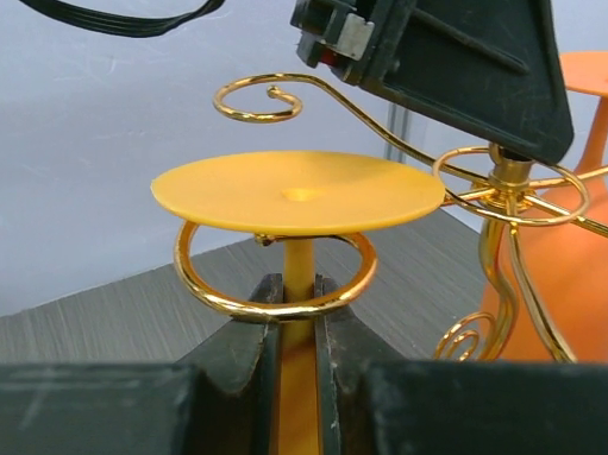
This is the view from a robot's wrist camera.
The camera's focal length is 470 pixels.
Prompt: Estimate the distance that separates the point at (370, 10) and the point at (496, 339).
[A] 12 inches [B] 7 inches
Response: [B]

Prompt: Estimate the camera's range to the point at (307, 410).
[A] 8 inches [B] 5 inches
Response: [B]

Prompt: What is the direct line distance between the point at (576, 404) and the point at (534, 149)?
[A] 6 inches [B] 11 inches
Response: [A]

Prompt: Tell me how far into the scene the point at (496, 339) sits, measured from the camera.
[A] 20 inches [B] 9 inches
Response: [B]

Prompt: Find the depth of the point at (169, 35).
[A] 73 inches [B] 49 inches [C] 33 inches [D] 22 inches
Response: [D]

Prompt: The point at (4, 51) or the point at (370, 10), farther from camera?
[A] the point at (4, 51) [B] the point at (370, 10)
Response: [A]

